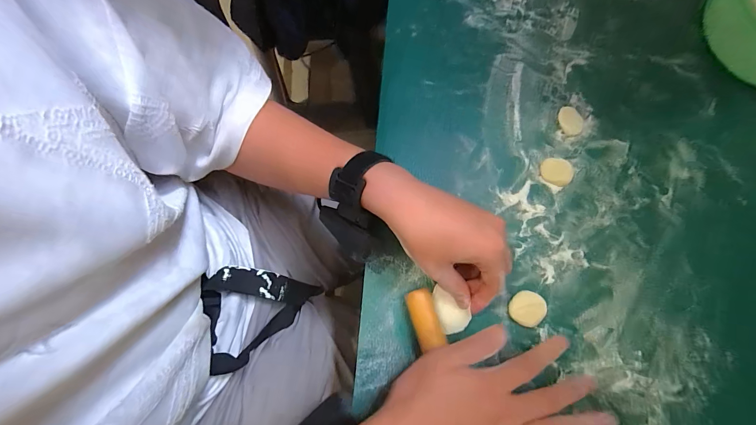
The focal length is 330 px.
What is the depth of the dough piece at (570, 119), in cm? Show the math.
Endpoints: (570, 106), (570, 136)
True span: about 3.6 cm
Span in pixels = 136 - 106 = 30 px
Distance = focal length * true span / span in pixels = 330 * 3.6 / 30 = 39.6 cm
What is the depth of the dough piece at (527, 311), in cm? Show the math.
Endpoints: (507, 308), (547, 308)
True span: about 4.0 cm
Span in pixels = 547 - 507 = 40 px
Distance = focal length * true span / span in pixels = 330 * 4.0 / 40 = 33.0 cm
